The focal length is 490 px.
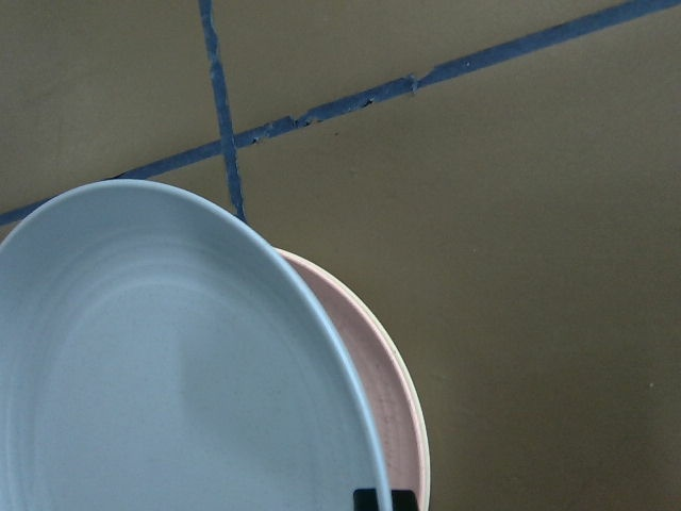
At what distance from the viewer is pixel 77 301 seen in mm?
210

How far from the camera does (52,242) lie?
0.663ft

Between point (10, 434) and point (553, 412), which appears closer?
point (10, 434)

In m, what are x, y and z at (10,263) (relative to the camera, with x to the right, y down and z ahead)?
(-0.140, 0.004, 0.207)

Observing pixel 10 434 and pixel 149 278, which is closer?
pixel 149 278

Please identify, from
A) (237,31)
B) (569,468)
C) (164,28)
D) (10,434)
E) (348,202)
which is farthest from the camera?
(164,28)

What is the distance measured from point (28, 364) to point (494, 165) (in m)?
0.249

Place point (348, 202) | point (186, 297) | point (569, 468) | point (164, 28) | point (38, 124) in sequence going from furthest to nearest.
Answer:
1. point (38, 124)
2. point (164, 28)
3. point (348, 202)
4. point (569, 468)
5. point (186, 297)

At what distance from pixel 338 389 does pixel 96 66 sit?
33.8cm

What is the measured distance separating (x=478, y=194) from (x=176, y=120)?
8.41 inches

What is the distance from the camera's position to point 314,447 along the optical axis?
0.173m

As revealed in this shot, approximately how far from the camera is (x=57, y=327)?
0.702ft

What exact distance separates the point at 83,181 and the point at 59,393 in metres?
0.207

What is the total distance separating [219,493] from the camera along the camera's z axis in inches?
7.22

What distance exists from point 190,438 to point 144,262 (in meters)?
0.071

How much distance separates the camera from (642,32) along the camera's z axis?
0.814ft

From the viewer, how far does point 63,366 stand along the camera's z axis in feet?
0.703

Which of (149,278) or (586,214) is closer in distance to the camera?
(149,278)

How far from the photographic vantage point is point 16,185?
0.395m

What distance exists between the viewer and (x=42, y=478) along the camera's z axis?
21.6 cm

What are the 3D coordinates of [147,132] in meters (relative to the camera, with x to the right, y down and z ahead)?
(-0.140, -0.087, 0.353)

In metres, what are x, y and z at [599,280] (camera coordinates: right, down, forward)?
(0.130, 0.013, 0.247)

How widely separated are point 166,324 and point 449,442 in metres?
0.163
